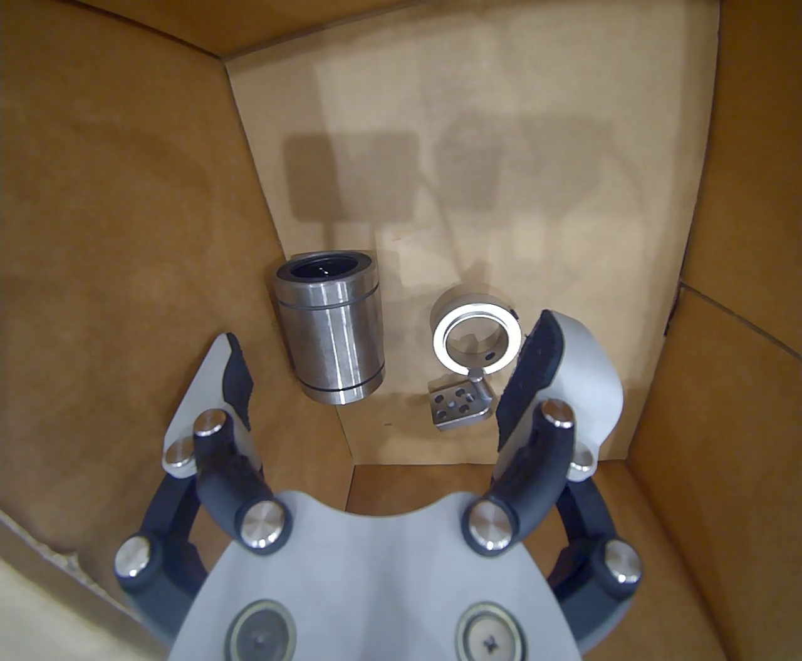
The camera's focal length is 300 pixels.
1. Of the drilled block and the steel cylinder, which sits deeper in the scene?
the drilled block
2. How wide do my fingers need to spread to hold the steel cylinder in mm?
about 49mm
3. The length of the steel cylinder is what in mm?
about 81mm
